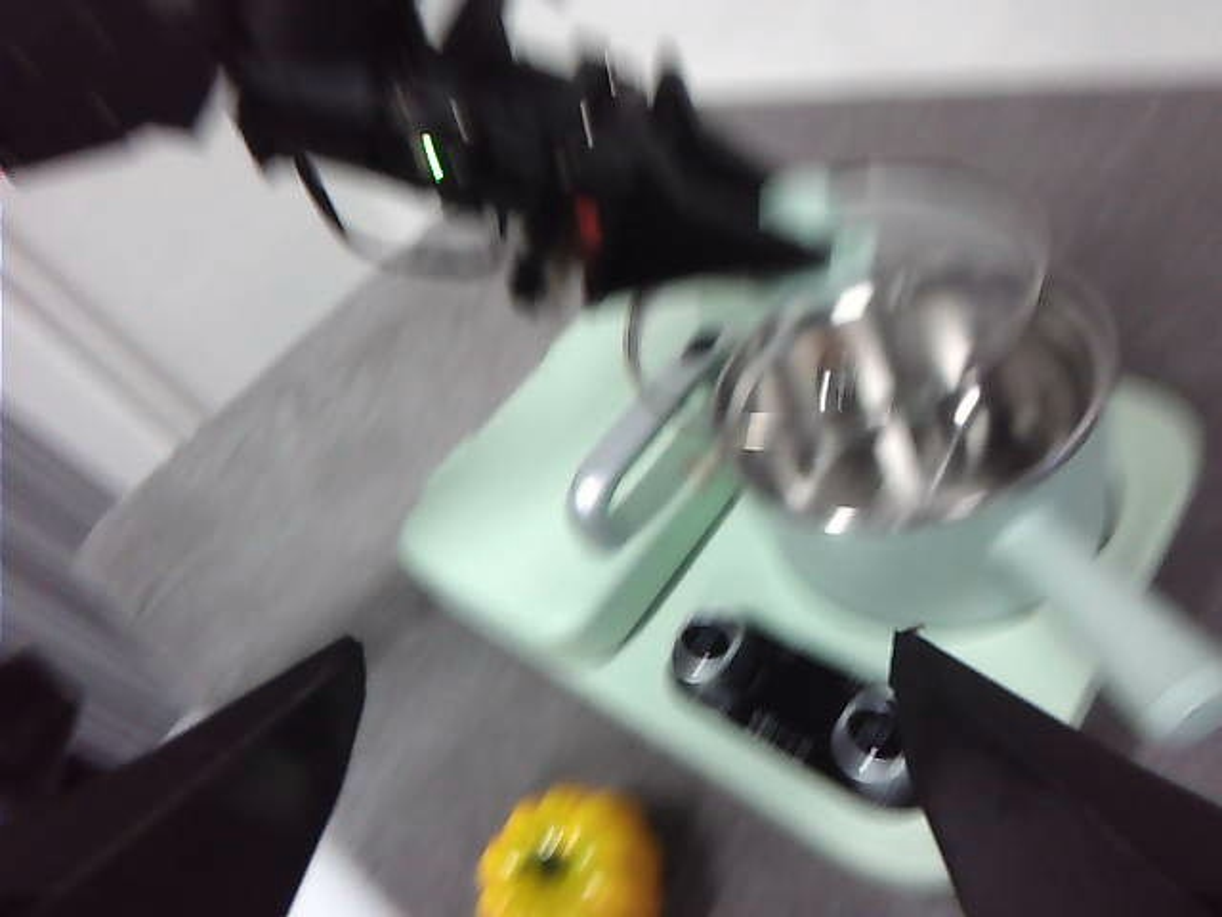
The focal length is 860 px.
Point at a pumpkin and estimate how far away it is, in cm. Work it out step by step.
Pixel: (568, 856)
Edge pixels: (485, 850), (659, 850)
Size in the image = 659 − 485 = 174 px
Physical size ≈ 8.0 cm
Depth = focal length × physical size / size in the image = 860 × 8.0 / 174 = 39.5 cm
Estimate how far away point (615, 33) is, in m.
0.951
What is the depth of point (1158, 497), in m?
0.363
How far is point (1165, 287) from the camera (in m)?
0.500
